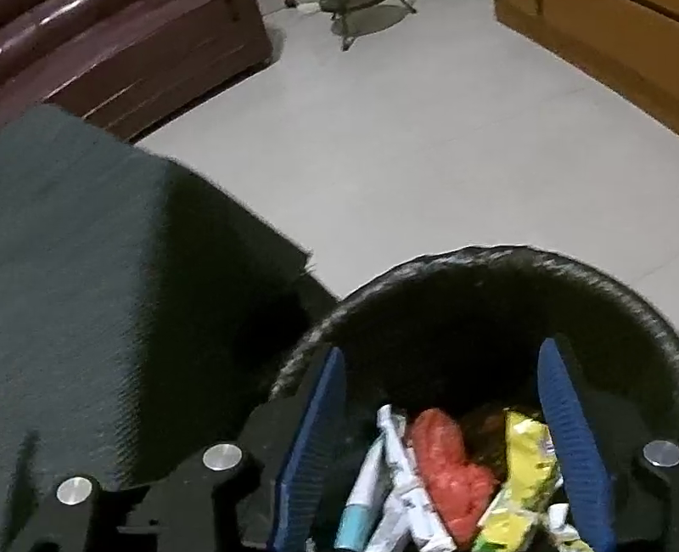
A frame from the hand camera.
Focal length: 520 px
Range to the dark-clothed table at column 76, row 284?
233 mm
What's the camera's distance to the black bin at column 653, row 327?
224 mm
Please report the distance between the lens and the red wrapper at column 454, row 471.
302 mm
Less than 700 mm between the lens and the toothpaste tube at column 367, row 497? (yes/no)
yes
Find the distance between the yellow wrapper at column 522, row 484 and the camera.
264 mm
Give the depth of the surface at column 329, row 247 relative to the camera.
1075 mm
